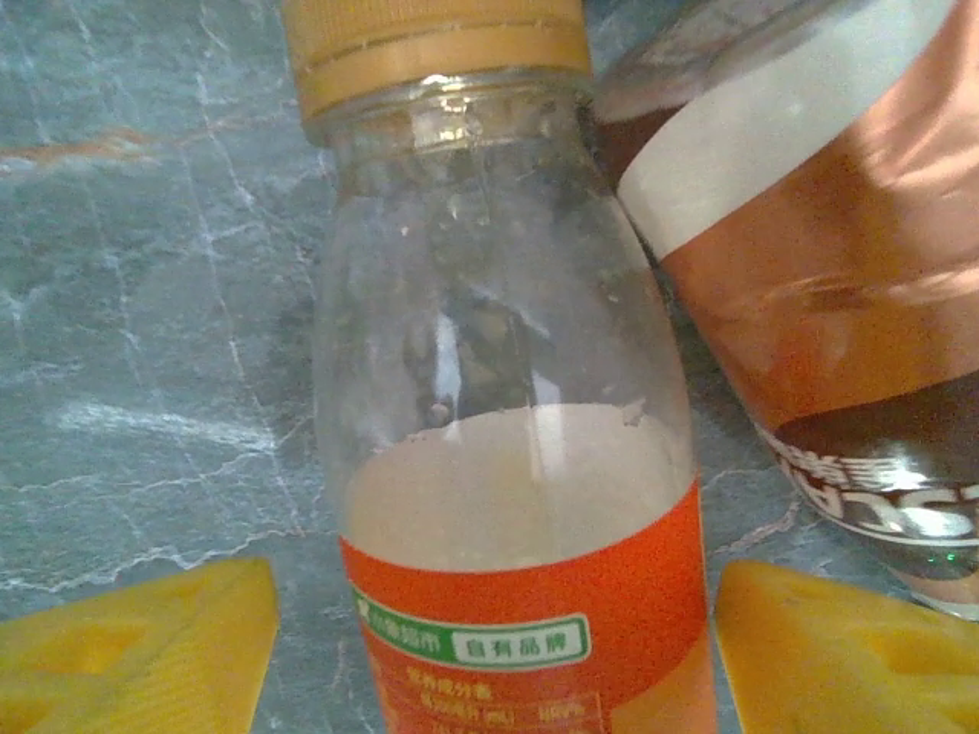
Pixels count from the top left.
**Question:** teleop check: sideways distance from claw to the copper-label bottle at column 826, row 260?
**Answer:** 3 cm right

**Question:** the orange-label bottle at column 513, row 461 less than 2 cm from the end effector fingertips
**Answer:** no

